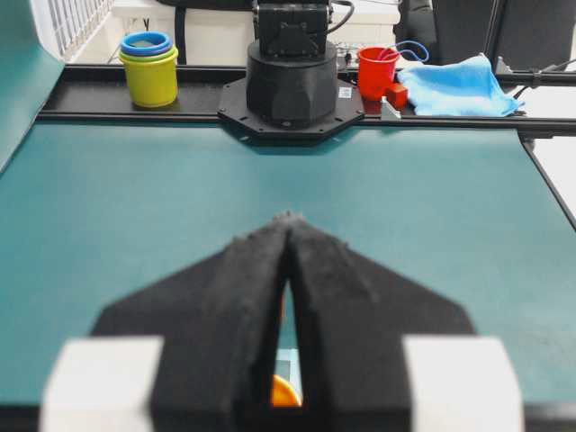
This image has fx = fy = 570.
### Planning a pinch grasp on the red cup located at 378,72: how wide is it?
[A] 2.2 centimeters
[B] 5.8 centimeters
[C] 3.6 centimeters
[B]

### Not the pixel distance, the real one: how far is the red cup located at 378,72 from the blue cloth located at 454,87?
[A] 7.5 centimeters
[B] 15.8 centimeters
[B]

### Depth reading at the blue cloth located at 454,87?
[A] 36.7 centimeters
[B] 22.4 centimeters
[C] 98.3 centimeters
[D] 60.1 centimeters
[C]

